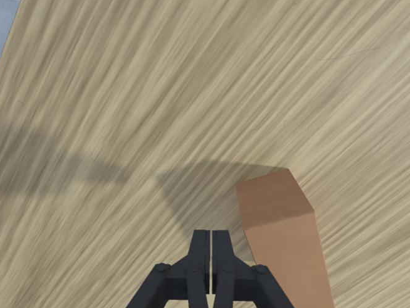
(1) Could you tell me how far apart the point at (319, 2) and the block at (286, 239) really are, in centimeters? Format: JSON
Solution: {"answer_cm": 14.6}
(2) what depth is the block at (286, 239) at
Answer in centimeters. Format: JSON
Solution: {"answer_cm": 14.9}
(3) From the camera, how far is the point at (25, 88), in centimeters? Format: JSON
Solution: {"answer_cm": 17.2}
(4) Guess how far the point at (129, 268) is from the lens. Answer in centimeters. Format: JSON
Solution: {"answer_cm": 24.2}
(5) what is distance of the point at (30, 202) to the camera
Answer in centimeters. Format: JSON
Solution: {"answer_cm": 21.2}
